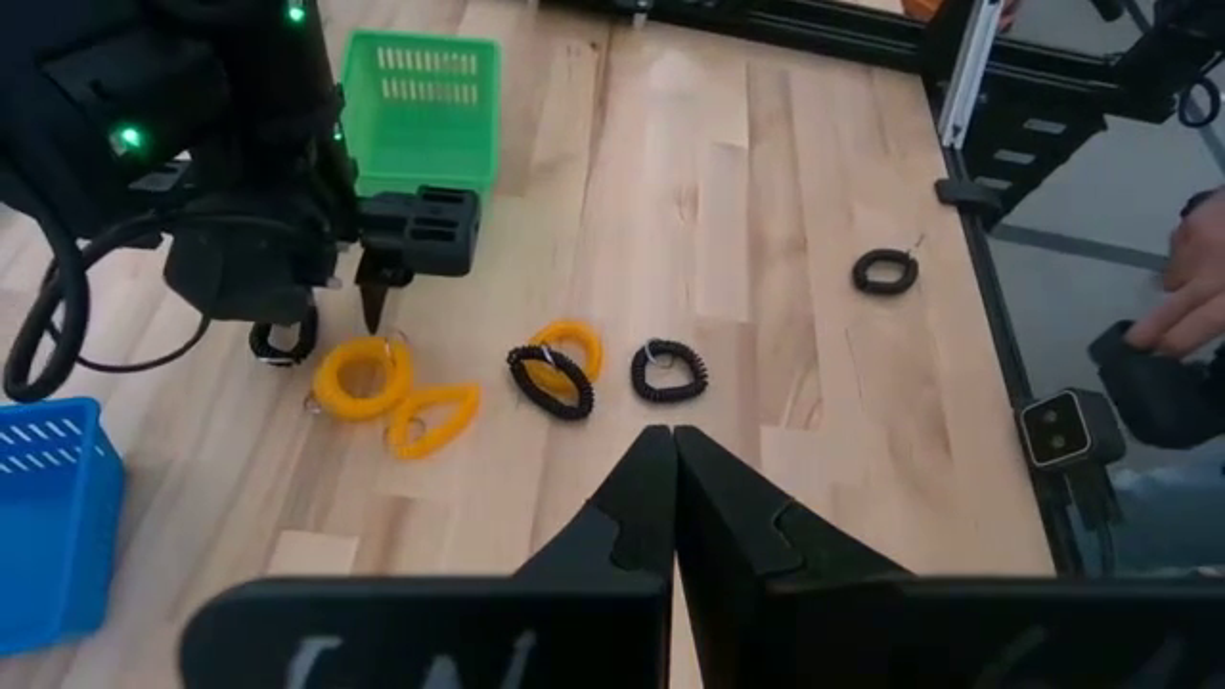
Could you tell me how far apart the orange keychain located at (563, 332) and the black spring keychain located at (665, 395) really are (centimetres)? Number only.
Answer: 8.1
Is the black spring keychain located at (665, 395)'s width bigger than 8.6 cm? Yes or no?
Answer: no
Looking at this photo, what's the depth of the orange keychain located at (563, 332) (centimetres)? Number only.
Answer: 42.2
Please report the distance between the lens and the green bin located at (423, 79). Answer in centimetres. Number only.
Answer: 50.7
